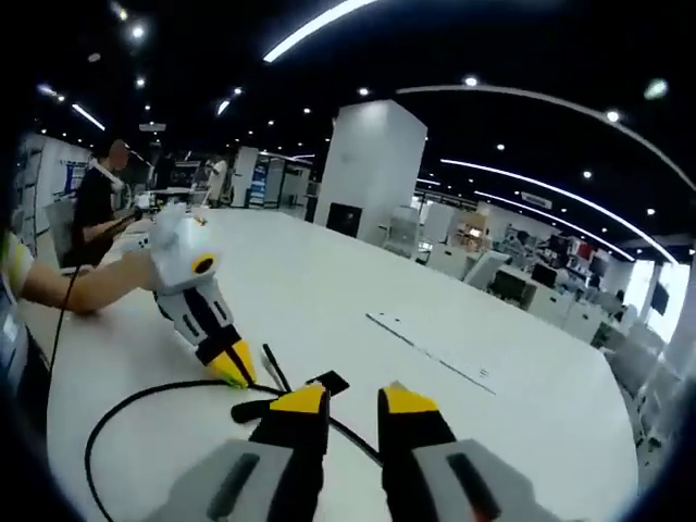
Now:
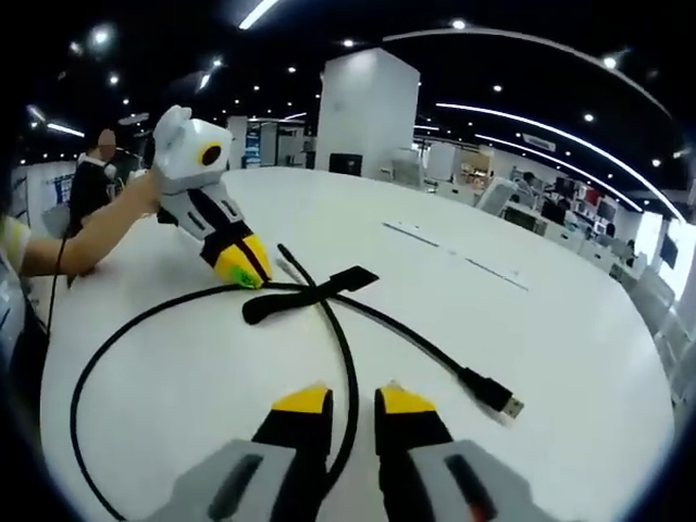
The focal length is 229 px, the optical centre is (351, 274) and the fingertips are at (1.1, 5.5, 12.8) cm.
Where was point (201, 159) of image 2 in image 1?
[194, 269]
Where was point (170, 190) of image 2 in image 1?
[165, 292]
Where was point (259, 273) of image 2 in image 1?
[245, 377]
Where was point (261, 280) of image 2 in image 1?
[247, 383]
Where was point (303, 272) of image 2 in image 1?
[282, 377]
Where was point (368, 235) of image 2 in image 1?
[348, 328]
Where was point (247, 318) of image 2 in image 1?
[234, 418]
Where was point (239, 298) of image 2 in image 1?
[228, 397]
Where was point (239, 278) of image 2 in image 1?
[228, 379]
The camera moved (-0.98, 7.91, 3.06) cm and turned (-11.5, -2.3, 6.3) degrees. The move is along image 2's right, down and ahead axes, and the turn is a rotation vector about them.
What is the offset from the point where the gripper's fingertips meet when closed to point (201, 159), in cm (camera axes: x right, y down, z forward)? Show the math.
Same point in image 1: (194, 269)
Lens distortion: too large to triangulate
Depth: about 15.8 cm
Right of the camera: about -13.8 cm
Down from the camera: about -10.7 cm
Offset = (right, down, depth) - fingertips = (-13.8, -10.7, 15.8) - (1.1, 5.5, 12.8) = (-14.9, -16.2, 3.0) cm
Between the fingers? no
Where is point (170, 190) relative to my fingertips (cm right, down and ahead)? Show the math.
Same point in image 1: (165, 292)
Lens distortion: too large to triangulate
Depth: about 15.4 cm
Right of the camera: about -17.0 cm
Down from the camera: about -7.9 cm
Offset = (right, down, depth) - fingertips = (-17.0, -7.9, 15.4) - (1.1, 5.5, 12.8) = (-18.1, -13.4, 2.6) cm
Between the fingers? no
